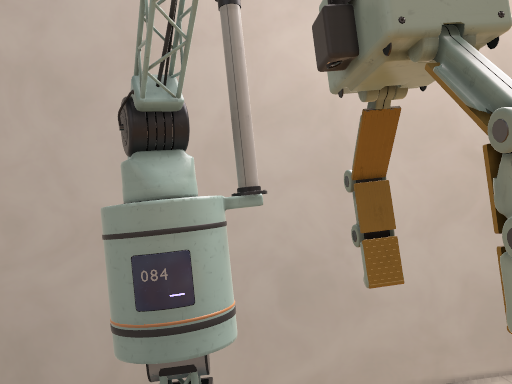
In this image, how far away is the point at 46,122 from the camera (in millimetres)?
2241

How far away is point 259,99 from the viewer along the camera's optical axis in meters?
2.31

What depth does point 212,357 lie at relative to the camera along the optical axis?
2245 mm

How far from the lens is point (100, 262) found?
2.23m

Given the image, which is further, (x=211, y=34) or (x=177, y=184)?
(x=211, y=34)

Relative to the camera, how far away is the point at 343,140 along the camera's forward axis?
2.33 metres

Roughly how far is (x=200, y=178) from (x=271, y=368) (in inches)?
38.81

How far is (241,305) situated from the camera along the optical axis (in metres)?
2.26

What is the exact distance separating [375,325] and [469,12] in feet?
7.28

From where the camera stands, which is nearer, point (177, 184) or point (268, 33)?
point (177, 184)

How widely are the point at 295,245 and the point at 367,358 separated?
0.66 m

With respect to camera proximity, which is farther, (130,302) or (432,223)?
(432,223)

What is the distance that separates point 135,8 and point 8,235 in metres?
1.25

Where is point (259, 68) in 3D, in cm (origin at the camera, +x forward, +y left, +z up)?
(231.8, -1.7, 61.5)

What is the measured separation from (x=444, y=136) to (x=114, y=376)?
6.576 feet

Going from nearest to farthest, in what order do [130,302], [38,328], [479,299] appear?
[130,302]
[38,328]
[479,299]

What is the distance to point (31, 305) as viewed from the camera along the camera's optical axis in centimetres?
220.1

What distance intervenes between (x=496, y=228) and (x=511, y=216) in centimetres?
1.2

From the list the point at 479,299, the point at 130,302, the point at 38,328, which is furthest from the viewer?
the point at 479,299

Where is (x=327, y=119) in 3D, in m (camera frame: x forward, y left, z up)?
(2.329, -0.358, 0.363)

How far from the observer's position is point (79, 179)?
223.9 centimetres

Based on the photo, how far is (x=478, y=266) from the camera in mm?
2347

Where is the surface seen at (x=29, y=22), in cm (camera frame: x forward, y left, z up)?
(225.5, 109.7, 82.1)
